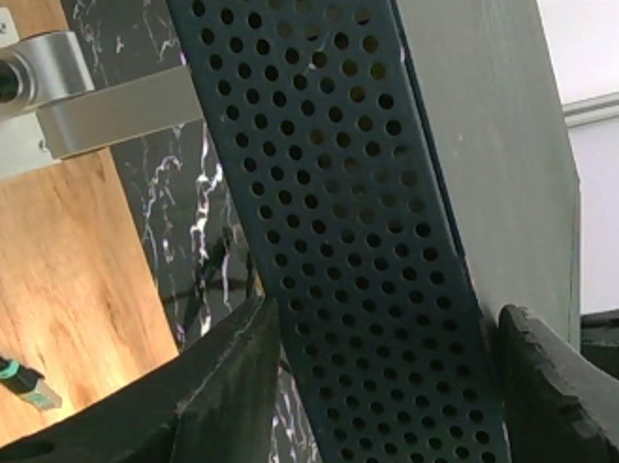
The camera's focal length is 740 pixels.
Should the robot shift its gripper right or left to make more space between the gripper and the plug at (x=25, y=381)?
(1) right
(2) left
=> (1)
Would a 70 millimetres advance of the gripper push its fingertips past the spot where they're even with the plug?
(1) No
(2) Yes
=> (1)
